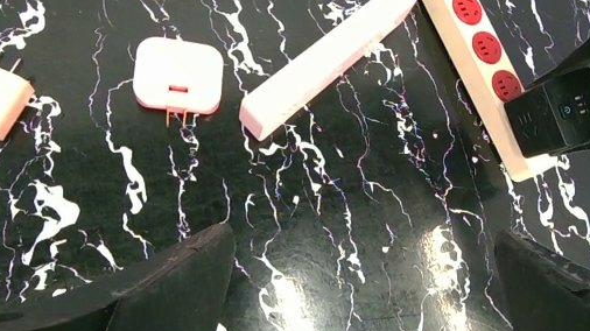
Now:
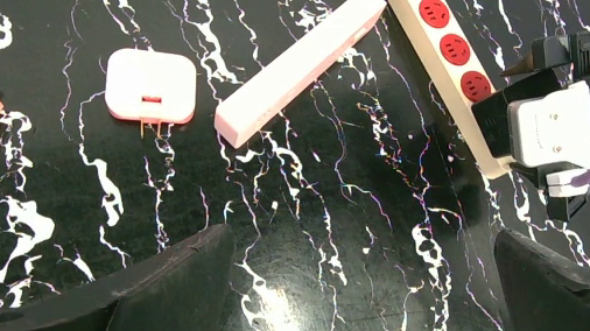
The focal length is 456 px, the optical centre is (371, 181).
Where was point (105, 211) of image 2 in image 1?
[129, 199]
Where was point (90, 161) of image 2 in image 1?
[116, 148]
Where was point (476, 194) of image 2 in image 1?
[499, 196]
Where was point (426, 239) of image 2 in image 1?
[446, 240]
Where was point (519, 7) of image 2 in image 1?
[552, 6]
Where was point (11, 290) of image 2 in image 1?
[36, 273]
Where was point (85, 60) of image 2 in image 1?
[115, 47]
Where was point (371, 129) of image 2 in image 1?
[395, 127]
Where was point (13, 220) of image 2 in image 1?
[40, 204]
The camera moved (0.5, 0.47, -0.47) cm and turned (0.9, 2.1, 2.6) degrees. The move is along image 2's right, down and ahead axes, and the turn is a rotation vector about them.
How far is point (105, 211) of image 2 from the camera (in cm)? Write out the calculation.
Match in image 1: (129, 199)
Lens distortion: small
Without the rotation = (129, 199) rotated by (-0.9, -2.1, -2.6) degrees = (108, 218)
Disparity in y = 218 − 211 = 7 px, too small to triangulate
Depth ≈ 33.7 cm
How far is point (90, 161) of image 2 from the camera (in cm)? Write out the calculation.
Match in image 1: (116, 148)
Lens distortion: small
Without the rotation = (116, 148) rotated by (-0.9, -2.1, -2.6) degrees = (93, 167)
Disparity in y = 167 − 161 = 6 px, too small to triangulate
Depth ≈ 34.2 cm
